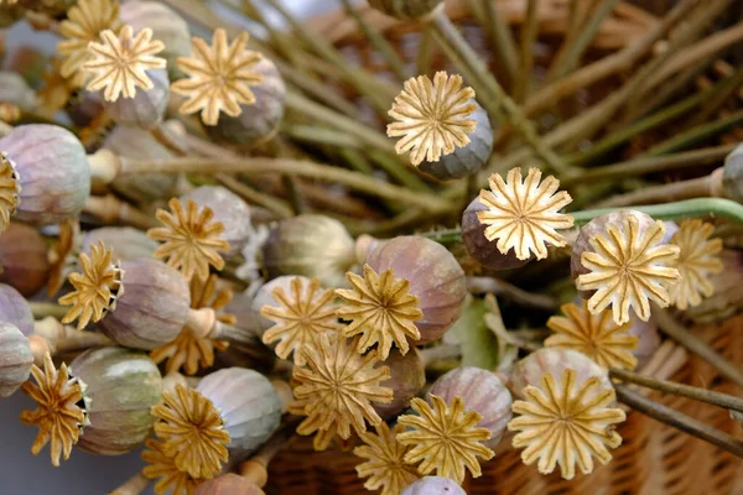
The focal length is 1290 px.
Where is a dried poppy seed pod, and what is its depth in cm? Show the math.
Pixel: (118, 399)
Opposite edges: (117, 454), (119, 348)
Size in the image = sqrt((119 - 117)^2 + (454 - 348)^2) = 106 px
True size: about 3.4 cm
Depth = focal length * true size / size in the image = 1290 * 3.4 / 106 = 41.4 cm
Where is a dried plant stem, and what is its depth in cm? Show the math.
Pixel: (285, 167)
Opposite edges: (121, 157), (446, 202)
Size in the image = sqrt((446 - 121)^2 + (202 - 157)^2) = 328 px
True size: about 12.4 cm
Depth = focal length * true size / size in the image = 1290 * 12.4 / 328 = 48.8 cm
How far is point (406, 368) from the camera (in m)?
0.404
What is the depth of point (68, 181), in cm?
42.9
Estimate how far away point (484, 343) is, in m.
0.468
